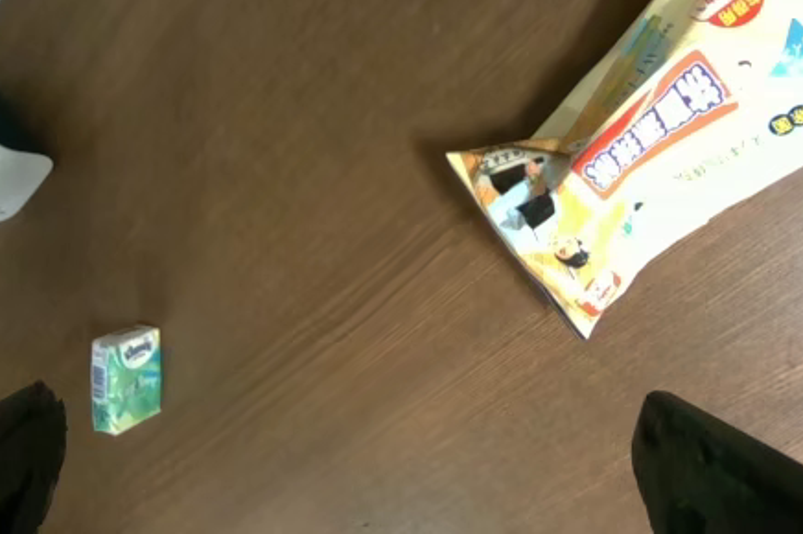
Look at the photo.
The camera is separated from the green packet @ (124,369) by 468 millimeters.
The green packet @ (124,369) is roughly 57 millimeters across.
